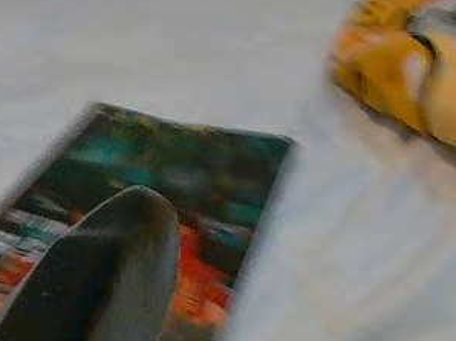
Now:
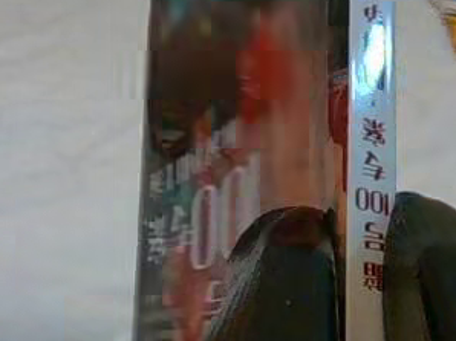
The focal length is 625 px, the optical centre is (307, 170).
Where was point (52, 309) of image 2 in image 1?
out of view
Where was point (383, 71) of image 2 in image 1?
moved
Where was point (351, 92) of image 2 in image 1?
out of view
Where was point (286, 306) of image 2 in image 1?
on the gripper
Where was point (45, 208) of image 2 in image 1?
out of view
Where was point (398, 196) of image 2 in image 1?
on the gripper
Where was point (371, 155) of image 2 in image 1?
moved
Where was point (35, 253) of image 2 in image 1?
out of view
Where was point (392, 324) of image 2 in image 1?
on the gripper
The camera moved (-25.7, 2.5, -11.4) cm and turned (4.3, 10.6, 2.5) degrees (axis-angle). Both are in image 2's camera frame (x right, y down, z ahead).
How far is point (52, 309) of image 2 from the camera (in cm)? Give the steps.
Match in image 1: out of view, so can't triangulate
Depth by eye ≈ 32.7 cm
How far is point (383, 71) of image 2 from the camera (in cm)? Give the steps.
Match in image 1: it moved, so can't triangulate
Depth by eye ≈ 9.5 cm
